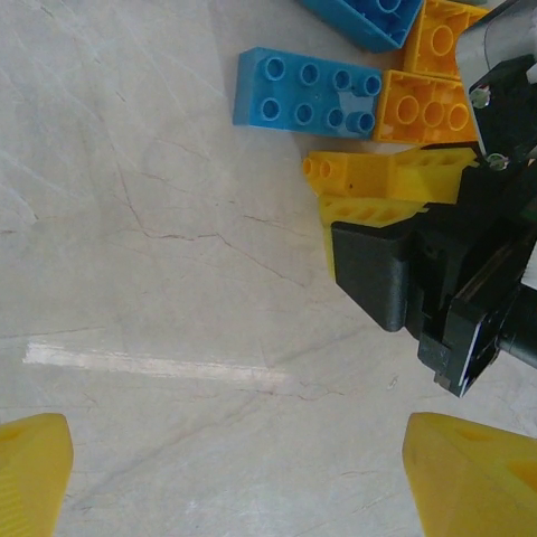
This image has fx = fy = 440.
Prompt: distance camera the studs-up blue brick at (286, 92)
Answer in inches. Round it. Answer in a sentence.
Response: In camera coordinates, the studs-up blue brick at (286, 92) has a depth of 7 in.

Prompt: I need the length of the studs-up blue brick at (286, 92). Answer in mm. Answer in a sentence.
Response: The physical length of the studs-up blue brick at (286, 92) comes to roughly 65 mm.

